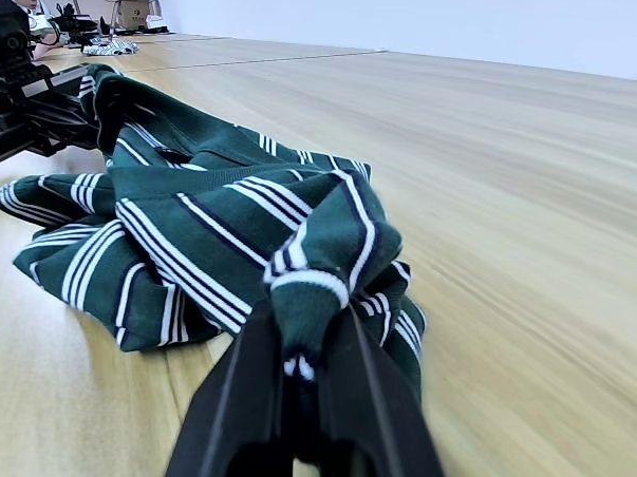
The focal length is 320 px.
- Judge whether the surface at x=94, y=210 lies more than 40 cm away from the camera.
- No
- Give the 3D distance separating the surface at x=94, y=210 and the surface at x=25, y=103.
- Roughly 18.9 cm
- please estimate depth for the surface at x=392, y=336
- Roughly 11.5 cm
